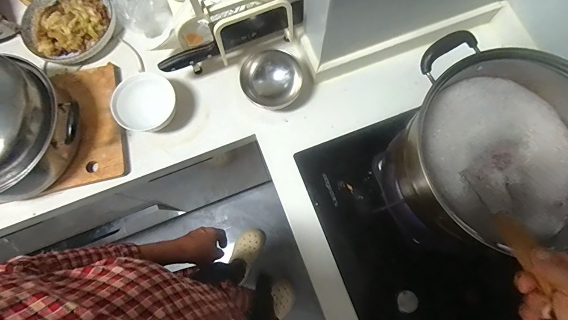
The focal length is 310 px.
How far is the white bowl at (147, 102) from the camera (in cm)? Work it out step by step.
Endpoints: (110, 102), (176, 102)
Actual span ≈ 13.1 cm
Apparent span = 176 − 110 = 66 px
Depth = focal length × actual span / apparent span = 310 × 13.1 / 66 = 61.5 cm
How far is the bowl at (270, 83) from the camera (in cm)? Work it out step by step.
Endpoints: (238, 78), (303, 78)
Actual span ≈ 13.1 cm
Apparent span = 303 − 238 = 65 px
Depth = focal length × actual span / apparent span = 310 × 13.1 / 65 = 62.5 cm
